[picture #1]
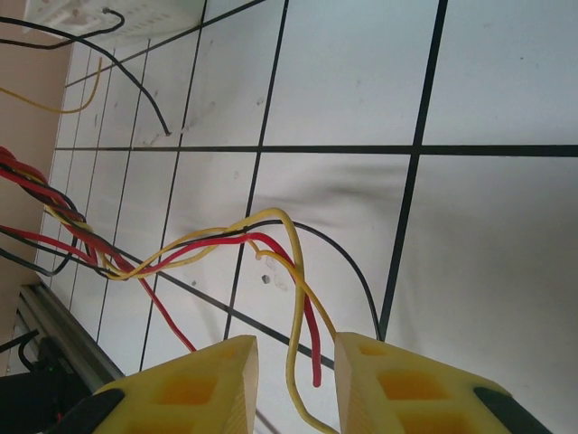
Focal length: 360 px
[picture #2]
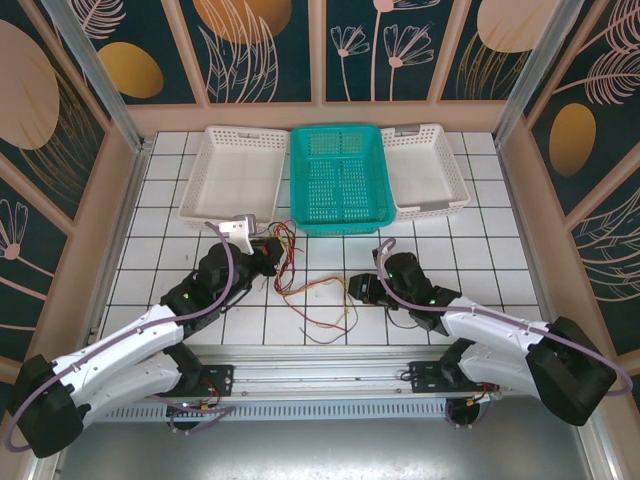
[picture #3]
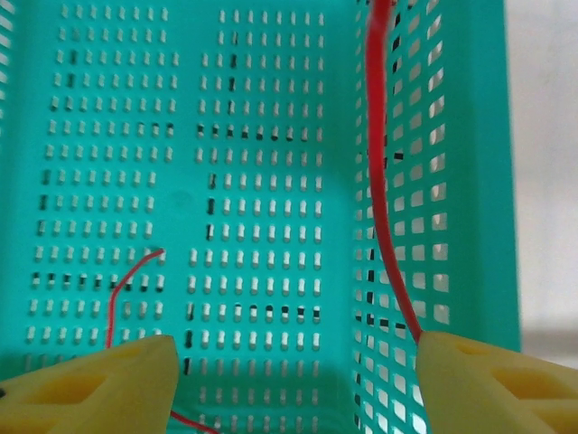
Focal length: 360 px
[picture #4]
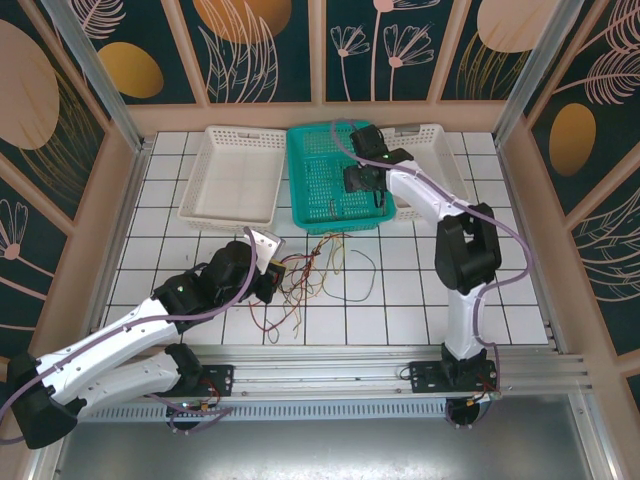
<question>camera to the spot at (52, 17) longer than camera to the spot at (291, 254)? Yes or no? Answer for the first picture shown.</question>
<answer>Yes</answer>
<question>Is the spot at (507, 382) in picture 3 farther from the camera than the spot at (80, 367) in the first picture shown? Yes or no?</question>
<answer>No</answer>
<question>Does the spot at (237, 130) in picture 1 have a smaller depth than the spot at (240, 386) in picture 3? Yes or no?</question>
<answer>No</answer>
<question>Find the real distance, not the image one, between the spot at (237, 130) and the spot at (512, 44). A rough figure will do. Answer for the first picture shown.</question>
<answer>Approximately 156 mm</answer>
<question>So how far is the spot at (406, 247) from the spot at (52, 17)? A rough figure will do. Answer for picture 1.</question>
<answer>Approximately 362 mm</answer>
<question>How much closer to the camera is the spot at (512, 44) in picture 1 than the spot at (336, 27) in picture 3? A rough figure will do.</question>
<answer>93 mm</answer>
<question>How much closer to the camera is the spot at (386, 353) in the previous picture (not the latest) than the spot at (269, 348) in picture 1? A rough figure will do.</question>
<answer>30 mm</answer>
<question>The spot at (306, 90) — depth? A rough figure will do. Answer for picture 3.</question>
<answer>Approximately 220 mm</answer>
